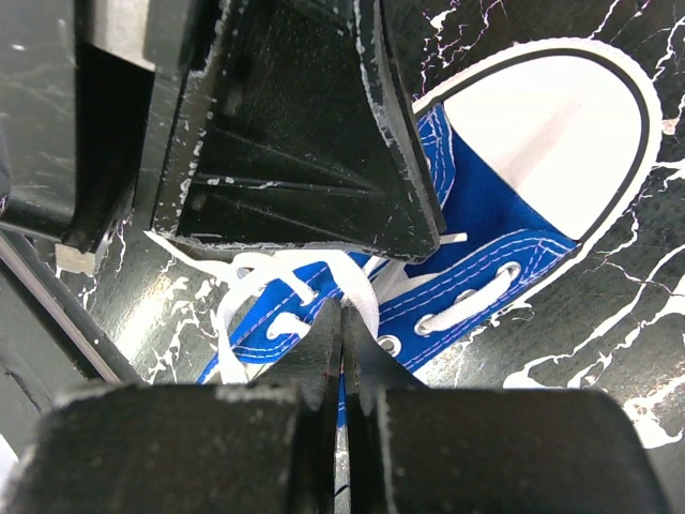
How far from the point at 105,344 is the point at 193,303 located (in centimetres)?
11.4

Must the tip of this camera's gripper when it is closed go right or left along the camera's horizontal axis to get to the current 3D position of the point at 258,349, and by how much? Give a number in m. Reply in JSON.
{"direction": "left", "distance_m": 0.033}

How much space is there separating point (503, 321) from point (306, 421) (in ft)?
0.554

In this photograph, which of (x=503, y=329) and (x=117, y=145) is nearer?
(x=117, y=145)

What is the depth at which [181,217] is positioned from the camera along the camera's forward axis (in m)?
0.095

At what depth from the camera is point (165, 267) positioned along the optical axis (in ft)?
0.875

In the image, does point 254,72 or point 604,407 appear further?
point 254,72

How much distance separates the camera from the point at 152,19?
51 mm

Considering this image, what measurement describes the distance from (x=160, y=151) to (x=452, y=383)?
0.174 metres

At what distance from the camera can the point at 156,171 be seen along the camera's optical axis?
0.261ft

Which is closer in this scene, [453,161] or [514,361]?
[453,161]

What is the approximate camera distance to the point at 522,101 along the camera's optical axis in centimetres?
14.3

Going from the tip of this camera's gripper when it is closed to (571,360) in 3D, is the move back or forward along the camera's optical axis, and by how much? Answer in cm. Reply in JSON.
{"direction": "forward", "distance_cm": 3.4}

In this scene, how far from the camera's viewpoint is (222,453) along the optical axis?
0.031 meters

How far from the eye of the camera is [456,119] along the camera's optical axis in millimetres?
153

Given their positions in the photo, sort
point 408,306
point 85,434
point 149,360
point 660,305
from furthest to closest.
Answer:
point 149,360, point 660,305, point 408,306, point 85,434

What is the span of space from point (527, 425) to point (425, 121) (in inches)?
5.73

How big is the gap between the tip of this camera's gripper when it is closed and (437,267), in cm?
4.0

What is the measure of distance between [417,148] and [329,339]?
0.053 meters

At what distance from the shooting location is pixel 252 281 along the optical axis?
0.169m

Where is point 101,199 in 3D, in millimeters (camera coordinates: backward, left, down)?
(-78, 46, -12)

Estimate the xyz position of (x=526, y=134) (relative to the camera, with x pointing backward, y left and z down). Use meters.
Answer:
(-0.142, -0.061, -0.043)

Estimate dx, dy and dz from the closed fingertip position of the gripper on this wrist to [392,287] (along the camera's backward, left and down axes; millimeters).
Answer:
(-5, -18, -10)

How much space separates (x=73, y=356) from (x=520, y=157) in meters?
0.337

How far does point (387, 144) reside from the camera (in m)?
0.094

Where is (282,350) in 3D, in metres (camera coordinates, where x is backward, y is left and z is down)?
(-0.156, 0.024, 0.033)

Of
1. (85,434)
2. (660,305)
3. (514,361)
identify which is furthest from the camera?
(514,361)
